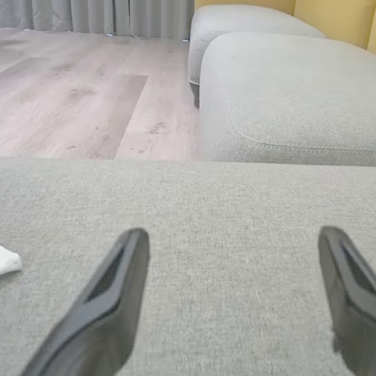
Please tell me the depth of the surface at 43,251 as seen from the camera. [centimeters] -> 28.7
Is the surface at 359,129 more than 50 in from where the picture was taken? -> no
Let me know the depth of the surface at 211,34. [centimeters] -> 172.1
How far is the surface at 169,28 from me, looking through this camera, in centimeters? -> 359.1
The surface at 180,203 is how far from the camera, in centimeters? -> 34.7
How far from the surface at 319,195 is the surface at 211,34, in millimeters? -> 1480
